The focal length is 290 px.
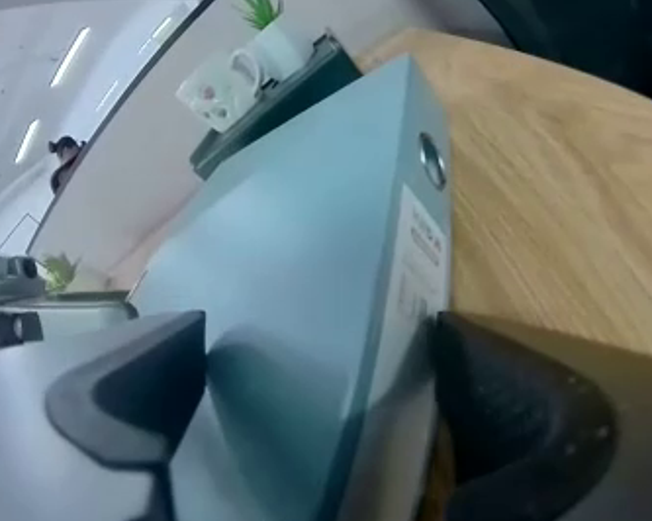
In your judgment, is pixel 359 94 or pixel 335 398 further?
pixel 359 94

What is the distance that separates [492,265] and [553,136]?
0.08m

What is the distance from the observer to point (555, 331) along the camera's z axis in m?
0.09

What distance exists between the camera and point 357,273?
0.10m

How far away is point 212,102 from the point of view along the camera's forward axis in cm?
31.7

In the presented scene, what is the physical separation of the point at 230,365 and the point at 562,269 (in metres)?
0.13

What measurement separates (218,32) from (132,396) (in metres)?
0.51

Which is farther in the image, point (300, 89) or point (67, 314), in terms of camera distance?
point (300, 89)

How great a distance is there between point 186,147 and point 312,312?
0.55 m

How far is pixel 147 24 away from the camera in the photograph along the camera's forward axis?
314.7 cm

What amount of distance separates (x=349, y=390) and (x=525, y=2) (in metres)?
0.47

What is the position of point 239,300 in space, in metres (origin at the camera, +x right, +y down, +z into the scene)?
(-0.035, 0.017, 0.123)

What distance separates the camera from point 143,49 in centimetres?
339.7

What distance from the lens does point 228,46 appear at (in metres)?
0.39

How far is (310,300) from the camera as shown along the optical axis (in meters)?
0.10

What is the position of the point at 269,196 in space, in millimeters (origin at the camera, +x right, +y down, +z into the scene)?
(-28, -31, 142)

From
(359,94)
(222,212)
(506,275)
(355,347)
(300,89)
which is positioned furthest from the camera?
(300,89)

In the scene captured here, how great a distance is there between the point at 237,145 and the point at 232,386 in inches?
10.94

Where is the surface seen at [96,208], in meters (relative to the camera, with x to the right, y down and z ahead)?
(-0.572, -0.095, 0.621)

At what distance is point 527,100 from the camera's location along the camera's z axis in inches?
5.67

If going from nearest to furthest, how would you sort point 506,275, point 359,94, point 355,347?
point 355,347 < point 506,275 < point 359,94

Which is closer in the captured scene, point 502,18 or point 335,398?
point 335,398

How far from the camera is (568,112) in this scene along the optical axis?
121mm
